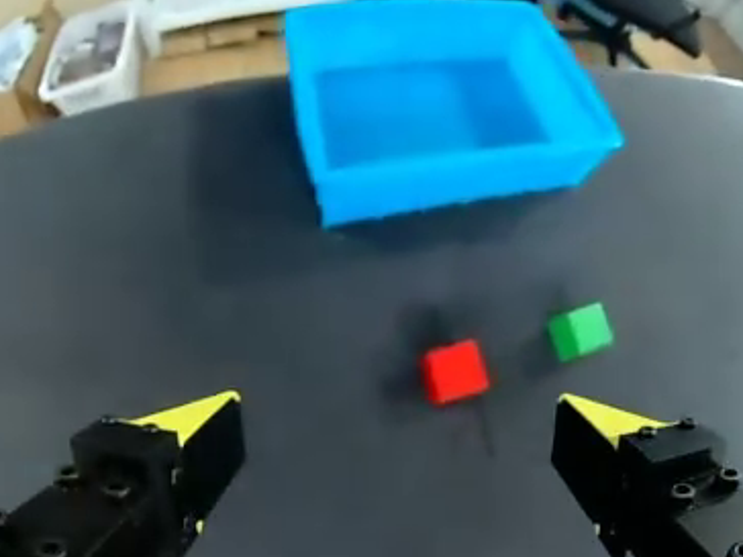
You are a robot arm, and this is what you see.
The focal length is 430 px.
[request] The red cube @ x=456, y=368 — how wide is it in reality (cm)? Tell me briefly.
[reply] About 3.8 cm.
[request] Which is closer to the camera if you compare the red cube @ x=456, y=368 and the box? Tell me briefly.
[reply] The red cube.
[request] At what distance from the camera does the green cube @ x=580, y=331 appear (cm)? Tell me briefly.
[reply] That's 26.7 cm.
